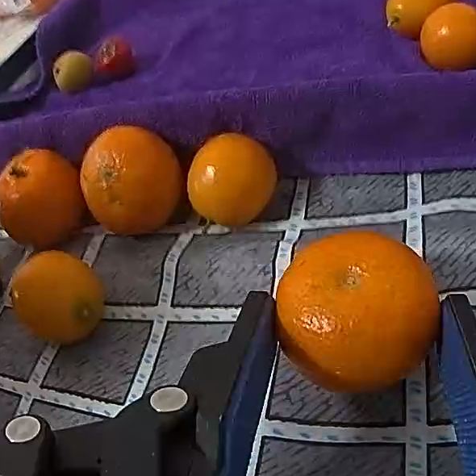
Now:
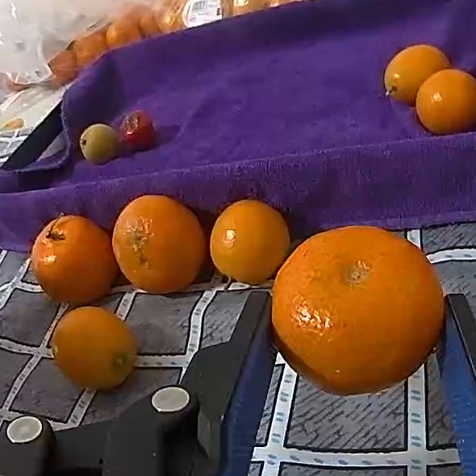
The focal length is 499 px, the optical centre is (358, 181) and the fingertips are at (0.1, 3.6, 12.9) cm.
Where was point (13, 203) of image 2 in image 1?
out of view
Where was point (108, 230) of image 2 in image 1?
[76, 164]
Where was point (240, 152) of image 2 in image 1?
[225, 82]
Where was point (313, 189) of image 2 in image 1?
[305, 123]
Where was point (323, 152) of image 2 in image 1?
[318, 83]
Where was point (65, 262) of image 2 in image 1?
[30, 200]
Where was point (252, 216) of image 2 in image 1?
[235, 152]
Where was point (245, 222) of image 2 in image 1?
[228, 158]
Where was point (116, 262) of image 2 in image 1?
[83, 199]
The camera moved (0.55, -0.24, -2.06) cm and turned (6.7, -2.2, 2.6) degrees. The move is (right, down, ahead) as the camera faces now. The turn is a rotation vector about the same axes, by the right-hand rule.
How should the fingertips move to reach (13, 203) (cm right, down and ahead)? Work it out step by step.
Match in image 1: out of view, so can't triangulate
Estimated depth ≈ 22.8 cm
Right of the camera ≈ -19.1 cm
Down from the camera ≈ 1.2 cm
Offset = (right, down, depth) - fingertips = (-19.1, 1.2, 22.8) - (0.1, 3.6, 12.9) = (-19.2, -2.4, 9.9) cm
Is that point where the fingertips would close? no
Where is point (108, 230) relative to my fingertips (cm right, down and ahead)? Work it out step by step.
Match in image 1: (76, 164)
Lens distortion: too large to triangulate
Estimated depth ≈ 21.5 cm
Right of the camera ≈ -11.9 cm
Down from the camera ≈ 2.3 cm
Offset = (right, down, depth) - fingertips = (-11.9, 2.3, 21.5) - (0.1, 3.6, 12.9) = (-12.0, -1.3, 8.6) cm
Is that point where the fingertips would close? no
